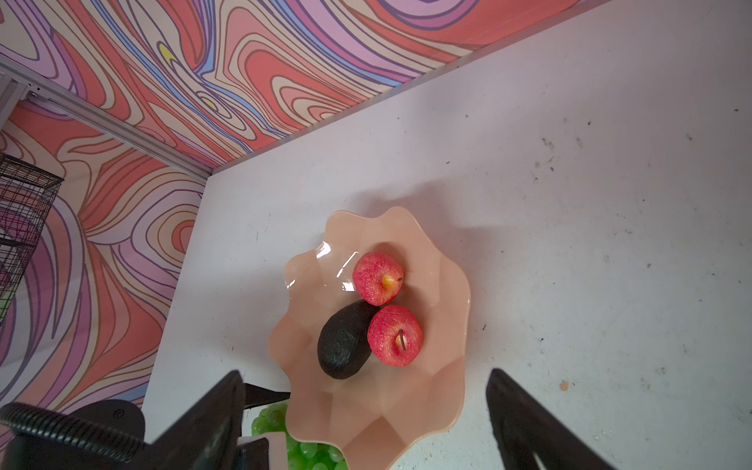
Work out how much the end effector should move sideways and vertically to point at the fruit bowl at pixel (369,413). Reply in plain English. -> The move is 0.3 inches right and 7.8 inches down.
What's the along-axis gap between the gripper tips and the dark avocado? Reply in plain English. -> 5.9 inches ahead.
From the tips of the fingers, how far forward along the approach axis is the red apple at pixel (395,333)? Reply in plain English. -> 5.1 inches forward.
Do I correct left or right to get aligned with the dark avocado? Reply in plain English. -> Looks like left.
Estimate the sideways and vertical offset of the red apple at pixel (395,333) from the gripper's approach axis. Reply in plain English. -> To line the gripper up with the red apple at pixel (395,333) in its own frame, it should move 1.3 inches right and 4.5 inches down.
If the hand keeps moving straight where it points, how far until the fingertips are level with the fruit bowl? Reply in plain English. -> Looks like 4.2 inches.
